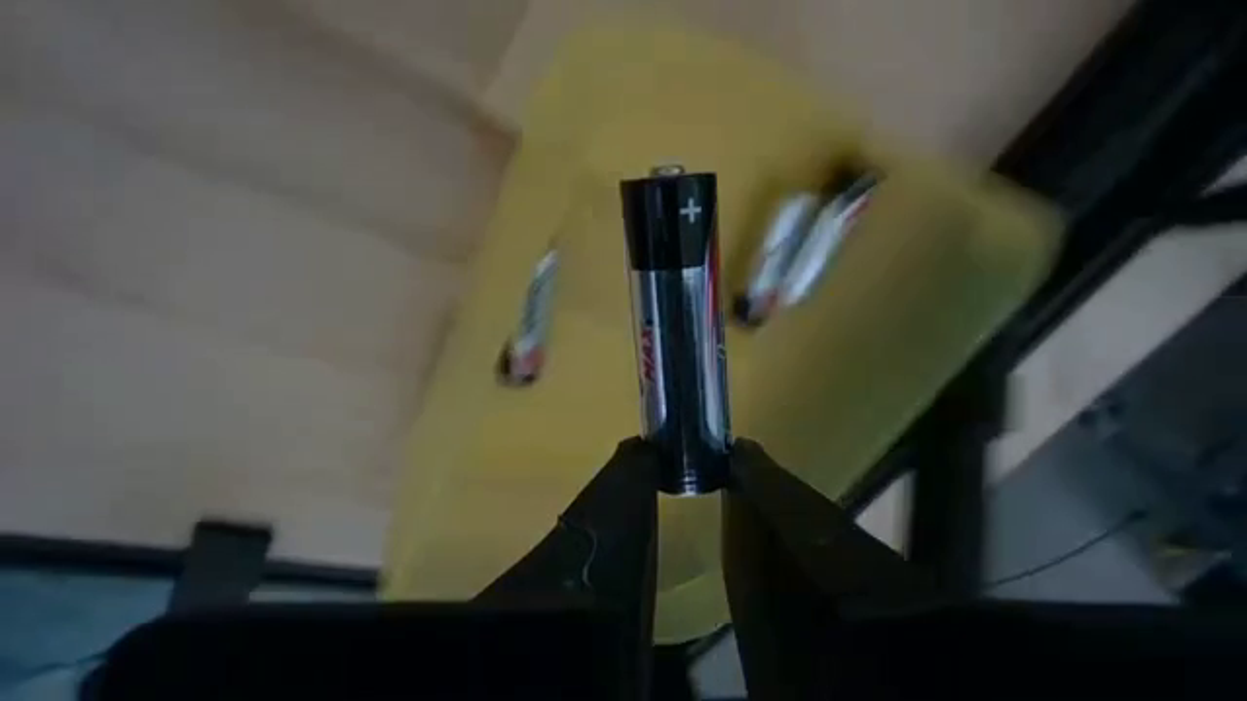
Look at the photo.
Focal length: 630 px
how far is the black-and-silver battery from the camera along each axis (x right, y down, z forward)? give three numbers in centimetres.
(0.6, -0.6, 8.9)

